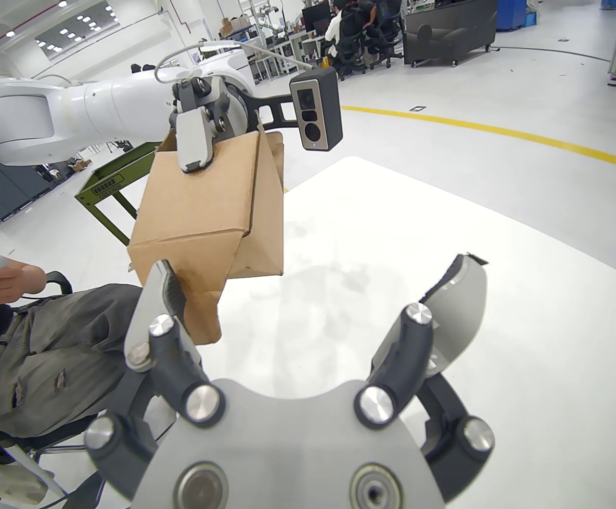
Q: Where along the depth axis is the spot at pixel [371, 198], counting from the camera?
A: 0.49 m
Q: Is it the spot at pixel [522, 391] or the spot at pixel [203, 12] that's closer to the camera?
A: the spot at pixel [522, 391]
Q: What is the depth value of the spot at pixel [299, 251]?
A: 0.46 m
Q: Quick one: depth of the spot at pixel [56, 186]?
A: 3.71 m
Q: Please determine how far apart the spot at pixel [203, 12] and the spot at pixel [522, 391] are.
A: 6.25 m
